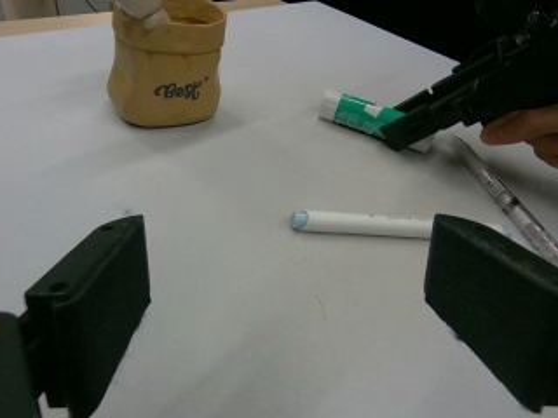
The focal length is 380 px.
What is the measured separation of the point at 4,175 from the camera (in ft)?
0.696

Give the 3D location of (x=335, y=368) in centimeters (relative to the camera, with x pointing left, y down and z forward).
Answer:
(-2.5, 7.1, 17.0)

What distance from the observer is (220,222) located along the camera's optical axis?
221 mm

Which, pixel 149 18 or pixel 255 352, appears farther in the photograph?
pixel 149 18

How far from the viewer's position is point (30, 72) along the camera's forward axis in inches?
11.94

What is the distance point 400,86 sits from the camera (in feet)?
1.423

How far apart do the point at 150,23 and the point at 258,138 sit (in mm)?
111

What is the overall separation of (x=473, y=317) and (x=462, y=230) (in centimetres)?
1.9

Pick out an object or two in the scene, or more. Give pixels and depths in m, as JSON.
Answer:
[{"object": "tan pot", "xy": [166, 61], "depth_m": 0.243}, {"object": "white pen", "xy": [386, 223], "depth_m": 0.233}]

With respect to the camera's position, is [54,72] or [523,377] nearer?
[523,377]

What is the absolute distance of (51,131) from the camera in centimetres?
25.1

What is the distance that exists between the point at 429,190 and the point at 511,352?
0.748 feet

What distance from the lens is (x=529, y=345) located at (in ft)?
0.236

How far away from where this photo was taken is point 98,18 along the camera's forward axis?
1.538ft

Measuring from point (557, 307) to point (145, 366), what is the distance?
0.463 ft

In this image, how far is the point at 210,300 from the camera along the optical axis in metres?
0.181

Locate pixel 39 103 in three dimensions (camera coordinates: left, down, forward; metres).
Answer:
(0.181, -0.080, 0.272)

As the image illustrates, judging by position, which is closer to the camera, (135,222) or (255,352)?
(135,222)
